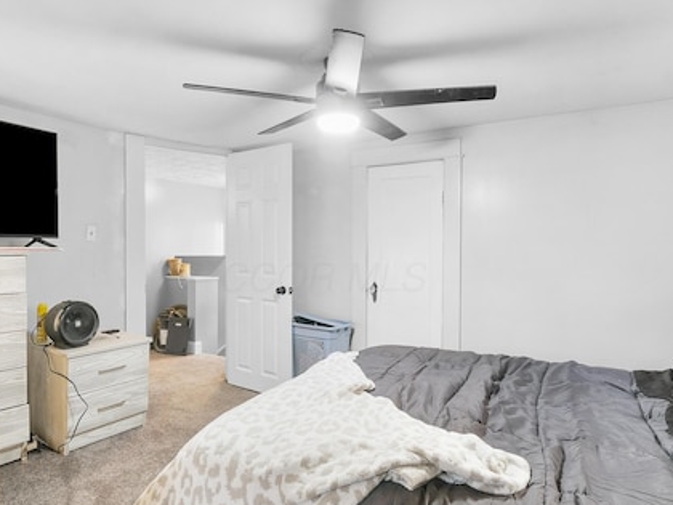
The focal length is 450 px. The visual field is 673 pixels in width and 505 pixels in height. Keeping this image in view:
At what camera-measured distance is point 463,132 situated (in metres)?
3.77

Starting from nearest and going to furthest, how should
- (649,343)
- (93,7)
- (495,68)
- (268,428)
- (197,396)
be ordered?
(268,428), (93,7), (495,68), (649,343), (197,396)

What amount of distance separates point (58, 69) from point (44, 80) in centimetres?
25

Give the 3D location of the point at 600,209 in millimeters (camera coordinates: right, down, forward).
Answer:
(1857, -297, 3279)

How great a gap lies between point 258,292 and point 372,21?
2603mm

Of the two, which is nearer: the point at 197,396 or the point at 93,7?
the point at 93,7

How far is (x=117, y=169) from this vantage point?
3.81 metres

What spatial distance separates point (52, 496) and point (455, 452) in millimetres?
2222

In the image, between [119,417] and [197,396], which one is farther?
[197,396]

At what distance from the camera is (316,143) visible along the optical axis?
4301 millimetres

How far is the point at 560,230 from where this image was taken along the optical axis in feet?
11.2

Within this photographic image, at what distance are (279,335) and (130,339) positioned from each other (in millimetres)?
1226

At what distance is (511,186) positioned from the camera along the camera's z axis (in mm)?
3567

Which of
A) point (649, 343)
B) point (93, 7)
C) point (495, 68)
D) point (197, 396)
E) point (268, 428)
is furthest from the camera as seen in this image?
point (197, 396)

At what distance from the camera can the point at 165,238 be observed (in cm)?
628

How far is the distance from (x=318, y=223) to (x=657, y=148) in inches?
106

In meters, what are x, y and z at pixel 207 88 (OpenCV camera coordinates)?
(-0.62, -0.77, 2.18)

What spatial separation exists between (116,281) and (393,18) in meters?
3.04

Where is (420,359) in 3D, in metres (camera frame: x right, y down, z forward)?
(0.44, 0.57, 2.39)

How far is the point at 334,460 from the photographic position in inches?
48.6

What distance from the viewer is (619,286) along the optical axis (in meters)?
3.21

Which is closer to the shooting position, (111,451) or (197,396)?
(111,451)

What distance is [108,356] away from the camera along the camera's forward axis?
2.94 metres
